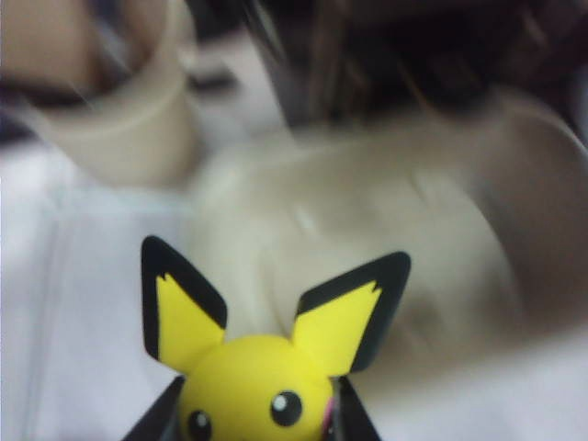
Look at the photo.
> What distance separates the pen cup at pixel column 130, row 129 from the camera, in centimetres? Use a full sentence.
From where the picture was taken, the pen cup at pixel column 130, row 129 is about 14.1 centimetres away.
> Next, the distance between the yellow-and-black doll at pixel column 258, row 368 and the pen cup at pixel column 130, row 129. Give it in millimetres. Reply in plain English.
Straight-line distance, the yellow-and-black doll at pixel column 258, row 368 to the pen cup at pixel column 130, row 129: 98 millimetres.
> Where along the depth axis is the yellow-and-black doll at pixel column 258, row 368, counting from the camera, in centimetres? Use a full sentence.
The yellow-and-black doll at pixel column 258, row 368 sits 8.1 centimetres from the camera.
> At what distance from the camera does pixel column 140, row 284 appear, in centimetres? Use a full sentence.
In this image, the depth of pixel column 140, row 284 is roughly 20.7 centimetres.
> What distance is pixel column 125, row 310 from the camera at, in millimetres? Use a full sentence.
The distance from the camera to pixel column 125, row 310 is 203 millimetres.
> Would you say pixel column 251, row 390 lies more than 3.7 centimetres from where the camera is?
Yes.
